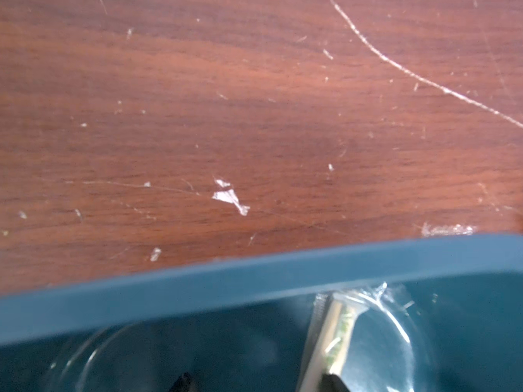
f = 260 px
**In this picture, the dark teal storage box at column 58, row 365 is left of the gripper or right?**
left

